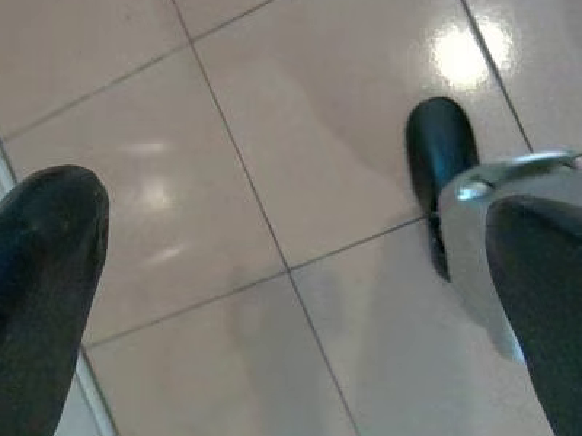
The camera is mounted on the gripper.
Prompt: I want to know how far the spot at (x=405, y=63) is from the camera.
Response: roughly 24.8 inches

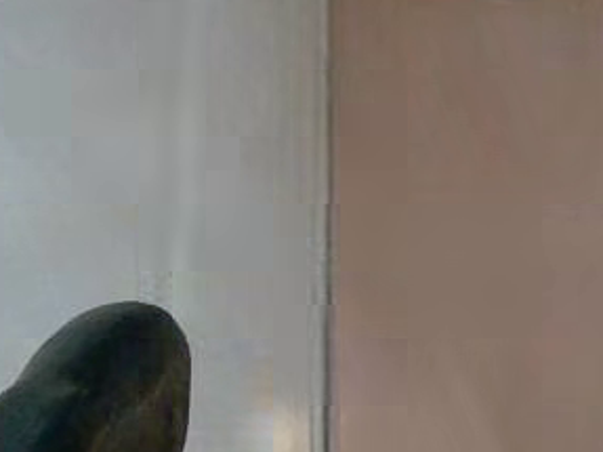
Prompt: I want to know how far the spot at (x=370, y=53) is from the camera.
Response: roughly 33.3 inches

